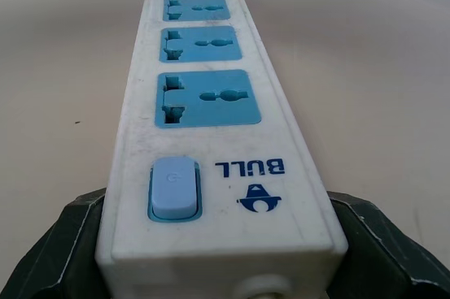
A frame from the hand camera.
Query: is the blue switch located at column 174, row 201 over 3 cm wide
A: No
B: Yes
Result: A
